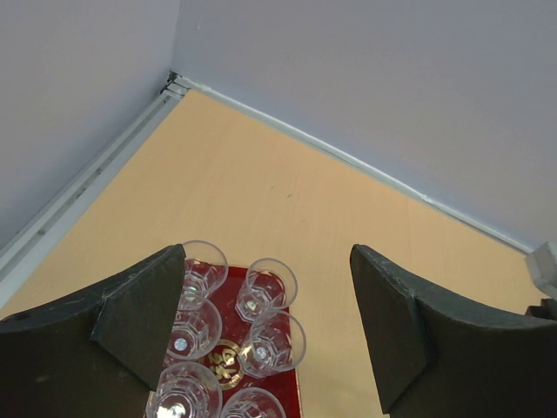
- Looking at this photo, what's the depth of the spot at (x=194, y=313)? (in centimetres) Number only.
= 39.5
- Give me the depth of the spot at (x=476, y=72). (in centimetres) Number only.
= 56.9
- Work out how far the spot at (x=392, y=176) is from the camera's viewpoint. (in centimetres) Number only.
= 75.5
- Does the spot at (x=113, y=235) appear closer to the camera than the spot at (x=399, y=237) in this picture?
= Yes
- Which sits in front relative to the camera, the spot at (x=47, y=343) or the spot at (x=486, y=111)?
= spot at (x=47, y=343)
